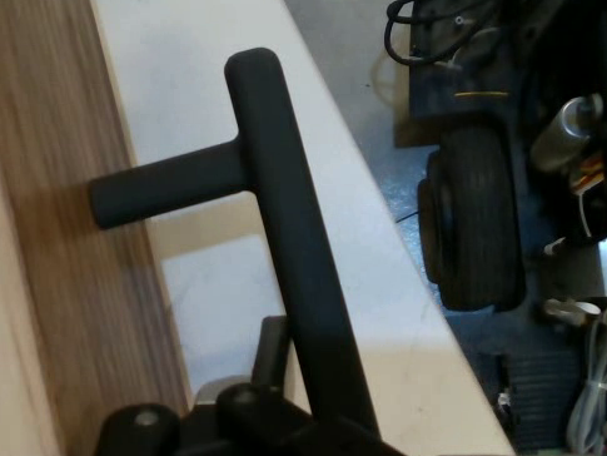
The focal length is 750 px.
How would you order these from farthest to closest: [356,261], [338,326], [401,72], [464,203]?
1. [401,72]
2. [464,203]
3. [356,261]
4. [338,326]

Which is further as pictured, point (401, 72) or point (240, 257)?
point (401, 72)

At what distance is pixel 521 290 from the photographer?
67.9cm

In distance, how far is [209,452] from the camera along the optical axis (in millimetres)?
124

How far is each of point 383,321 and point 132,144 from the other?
0.348 feet

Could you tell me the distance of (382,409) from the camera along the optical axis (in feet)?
0.82

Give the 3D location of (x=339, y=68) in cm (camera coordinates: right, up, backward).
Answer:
(4.2, 18.4, -86.7)

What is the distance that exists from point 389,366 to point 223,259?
0.07 meters

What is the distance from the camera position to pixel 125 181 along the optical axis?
19.1 cm

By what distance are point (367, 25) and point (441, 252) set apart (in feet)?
1.02

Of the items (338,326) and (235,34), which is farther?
(235,34)

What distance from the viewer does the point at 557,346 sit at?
0.67 m

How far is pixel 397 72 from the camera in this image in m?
0.85

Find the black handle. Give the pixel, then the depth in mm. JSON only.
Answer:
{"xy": [282, 229], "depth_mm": 176}

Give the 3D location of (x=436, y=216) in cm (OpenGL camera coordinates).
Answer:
(12.3, 1.1, -70.1)

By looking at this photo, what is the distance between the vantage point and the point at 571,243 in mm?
539

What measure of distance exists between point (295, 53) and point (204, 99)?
3.6cm

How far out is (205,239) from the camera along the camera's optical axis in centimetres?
26.0
